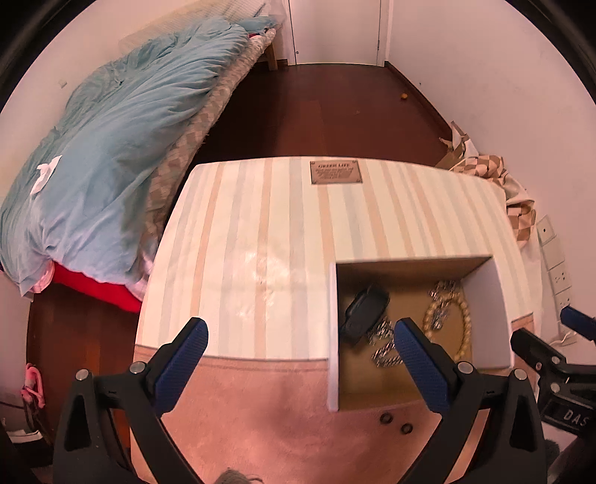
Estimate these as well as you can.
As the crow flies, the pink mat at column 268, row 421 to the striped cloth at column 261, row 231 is 0.225m.
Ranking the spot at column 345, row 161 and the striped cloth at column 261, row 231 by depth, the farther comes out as the spot at column 345, row 161.
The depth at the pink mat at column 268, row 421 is 0.188m.
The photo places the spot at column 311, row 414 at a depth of 0.190m.
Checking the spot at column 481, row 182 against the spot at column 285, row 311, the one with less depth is the spot at column 285, row 311.
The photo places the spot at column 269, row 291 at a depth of 0.252m.
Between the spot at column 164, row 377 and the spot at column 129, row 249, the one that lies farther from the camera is the spot at column 129, row 249.
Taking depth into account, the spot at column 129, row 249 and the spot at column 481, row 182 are 0.606m apart.
